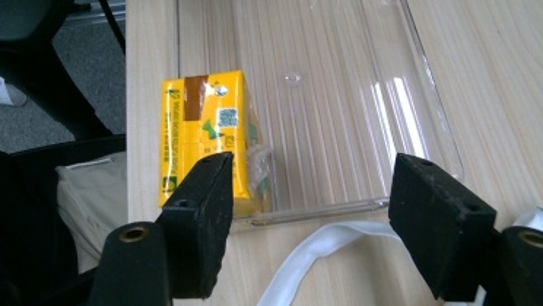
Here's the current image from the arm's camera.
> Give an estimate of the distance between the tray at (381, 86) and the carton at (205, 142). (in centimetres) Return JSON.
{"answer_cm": 18.9}
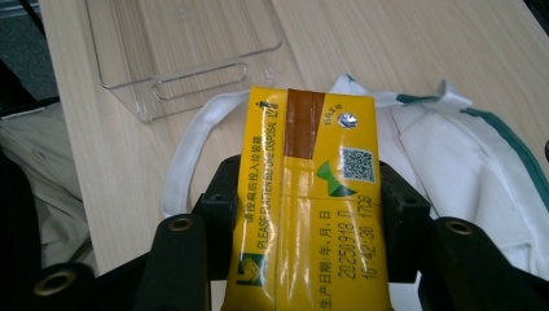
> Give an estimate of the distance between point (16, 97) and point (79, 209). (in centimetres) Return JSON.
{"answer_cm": 29.4}
